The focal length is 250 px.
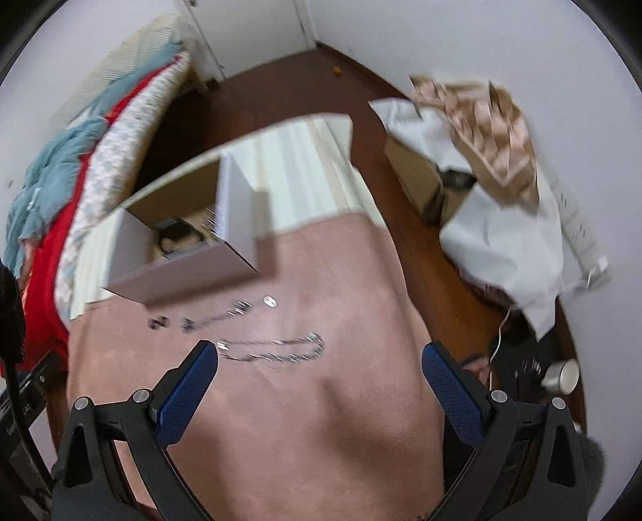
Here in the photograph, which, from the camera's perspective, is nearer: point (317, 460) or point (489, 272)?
point (317, 460)

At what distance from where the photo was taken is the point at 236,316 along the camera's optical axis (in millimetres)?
235

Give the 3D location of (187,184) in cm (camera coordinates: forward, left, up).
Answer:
(25.5, 15.9, 10.6)

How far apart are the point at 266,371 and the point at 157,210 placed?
25.4cm

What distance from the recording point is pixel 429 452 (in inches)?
6.09

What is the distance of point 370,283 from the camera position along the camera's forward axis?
0.22 meters

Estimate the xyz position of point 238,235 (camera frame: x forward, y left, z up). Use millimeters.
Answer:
(215, 73, 33)

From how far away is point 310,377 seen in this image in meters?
0.20

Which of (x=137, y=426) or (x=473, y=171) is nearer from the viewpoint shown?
(x=137, y=426)

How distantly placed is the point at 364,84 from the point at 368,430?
155.8cm

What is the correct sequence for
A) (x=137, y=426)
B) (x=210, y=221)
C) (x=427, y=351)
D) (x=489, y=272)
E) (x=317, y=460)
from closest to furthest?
1. (x=137, y=426)
2. (x=427, y=351)
3. (x=317, y=460)
4. (x=210, y=221)
5. (x=489, y=272)

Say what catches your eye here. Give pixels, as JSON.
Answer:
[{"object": "necklace", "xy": [277, 348]}, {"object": "rings", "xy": [159, 322]}, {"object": "thin chain", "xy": [216, 315]}]

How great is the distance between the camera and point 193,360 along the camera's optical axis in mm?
84

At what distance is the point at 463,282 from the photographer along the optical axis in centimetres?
62.3

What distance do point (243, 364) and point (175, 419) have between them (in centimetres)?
15.9

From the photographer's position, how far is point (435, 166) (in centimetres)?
54.9

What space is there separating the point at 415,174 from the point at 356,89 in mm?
902

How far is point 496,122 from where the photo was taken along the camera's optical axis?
1.290 feet
